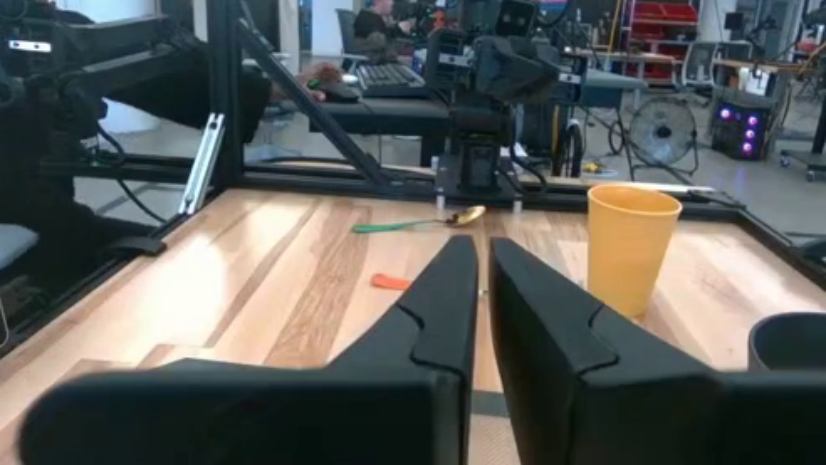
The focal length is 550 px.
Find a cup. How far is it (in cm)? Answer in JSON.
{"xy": [628, 232], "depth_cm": 47.1}
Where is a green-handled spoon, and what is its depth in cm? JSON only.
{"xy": [365, 229], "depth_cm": 66.7}
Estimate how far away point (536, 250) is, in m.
0.631
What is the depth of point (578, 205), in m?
0.779
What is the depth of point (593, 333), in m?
0.066
